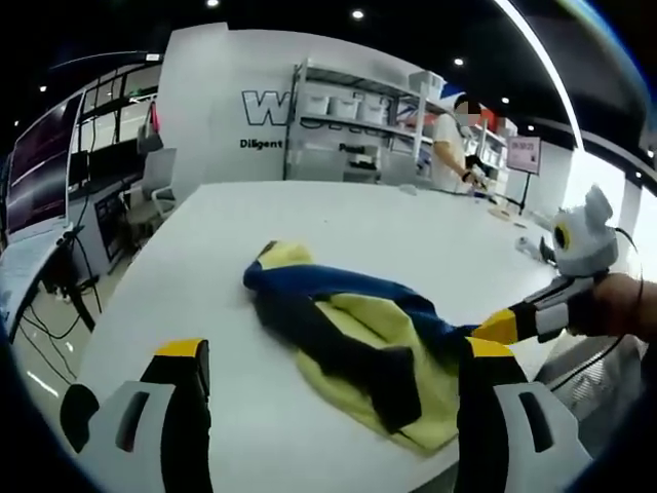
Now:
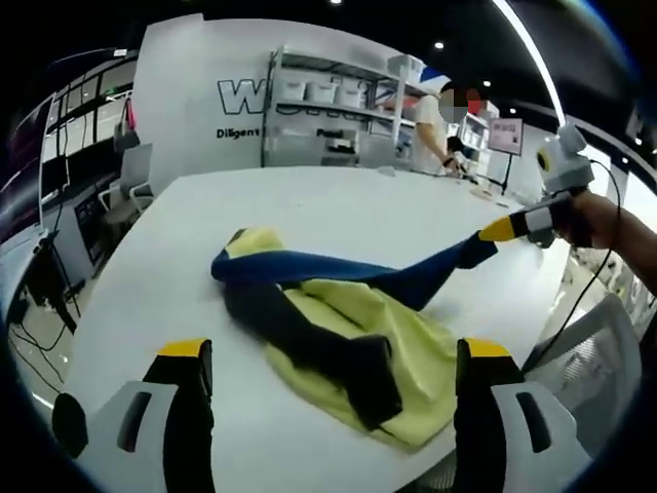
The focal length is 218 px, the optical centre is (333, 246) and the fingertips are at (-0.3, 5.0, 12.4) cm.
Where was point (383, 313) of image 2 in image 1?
[406, 327]
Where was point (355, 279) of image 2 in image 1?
[381, 296]
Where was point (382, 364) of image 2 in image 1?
[406, 373]
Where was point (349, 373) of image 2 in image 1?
[374, 381]
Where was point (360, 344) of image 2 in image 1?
[388, 355]
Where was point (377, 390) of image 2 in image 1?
[399, 397]
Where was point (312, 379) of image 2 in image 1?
[339, 385]
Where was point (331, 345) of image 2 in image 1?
[360, 354]
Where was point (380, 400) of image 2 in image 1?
[401, 406]
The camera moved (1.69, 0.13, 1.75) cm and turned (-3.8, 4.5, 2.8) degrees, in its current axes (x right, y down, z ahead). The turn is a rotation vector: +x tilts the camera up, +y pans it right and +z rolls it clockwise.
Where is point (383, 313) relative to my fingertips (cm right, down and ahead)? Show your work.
Same point in image 1: (406, 327)
Lens distortion: small
Without the rotation = (406, 327) rotated by (3.8, -4.5, -2.8) degrees = (389, 306)
Parallax in y = 306 − 313 = -7 px, too small to triangulate
Estimated depth ≈ 22.6 cm
Right of the camera ≈ 5.4 cm
Down from the camera ≈ 7.3 cm
Offset = (right, down, depth) − fingertips = (5.4, 7.3, 22.6) − (-0.3, 5.0, 12.4) = (5.7, 2.3, 10.2) cm
Between the fingers? no
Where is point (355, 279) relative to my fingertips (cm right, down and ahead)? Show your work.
Same point in image 1: (381, 296)
Lens distortion: too large to triangulate
Estimated depth ≈ 27.5 cm
Right of the camera = (x − centre x) × depth ÷ focal length = (355 − 333) × 27.5 ÷ 218 = 2.8 cm
Down from the camera = (y − centre y) × depth ÷ focal length = (279 − 246) × 27.5 ÷ 218 = 4.2 cm
Offset = (right, down, depth) − fingertips = (2.8, 4.2, 27.5) − (-0.3, 5.0, 12.4) = (3.1, -0.8, 15.1) cm
Between the fingers? no
